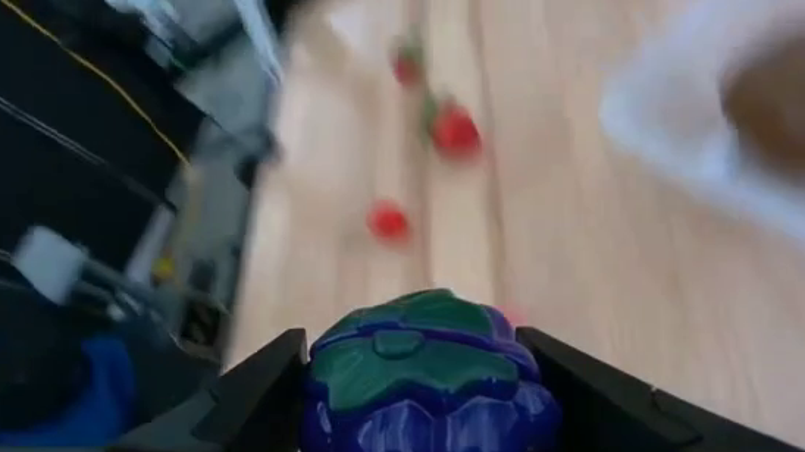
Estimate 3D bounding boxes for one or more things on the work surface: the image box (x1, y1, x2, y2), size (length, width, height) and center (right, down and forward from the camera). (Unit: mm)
- red toy strawberry: [426, 100, 482, 160], [36, 28, 29], [36, -65, 335] mm
- red toy strawberry: [367, 200, 410, 244], [24, 21, 21], [-8, -1, 329] mm

